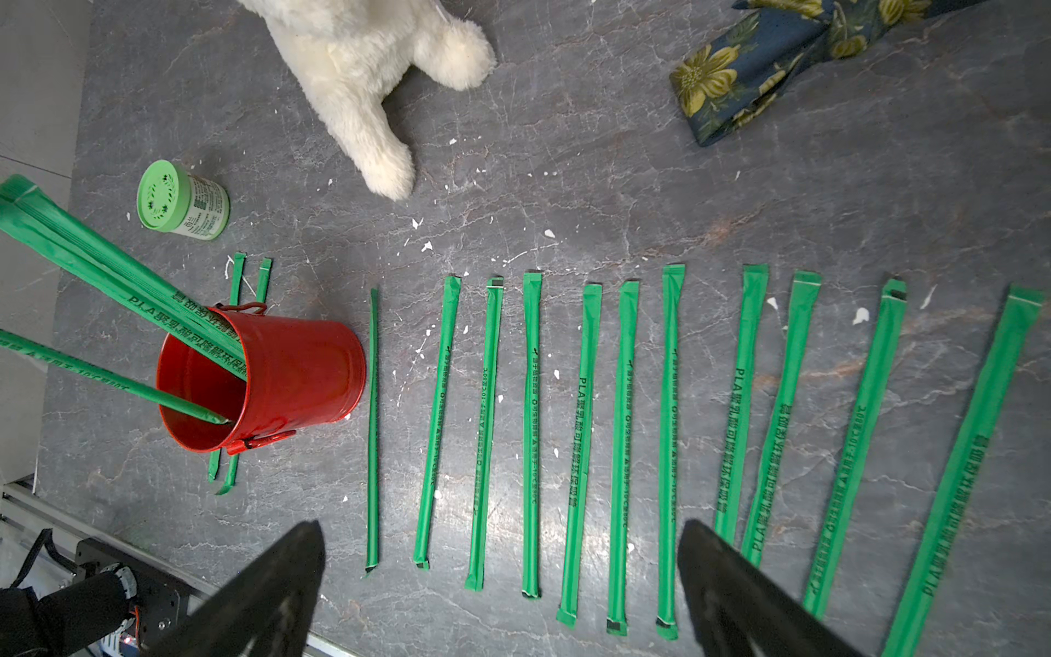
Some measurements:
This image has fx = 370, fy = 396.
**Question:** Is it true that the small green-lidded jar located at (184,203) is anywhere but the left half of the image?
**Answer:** No.

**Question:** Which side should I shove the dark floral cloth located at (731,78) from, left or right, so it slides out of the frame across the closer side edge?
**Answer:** Left.

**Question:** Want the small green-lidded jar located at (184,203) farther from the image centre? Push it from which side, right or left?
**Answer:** Right.

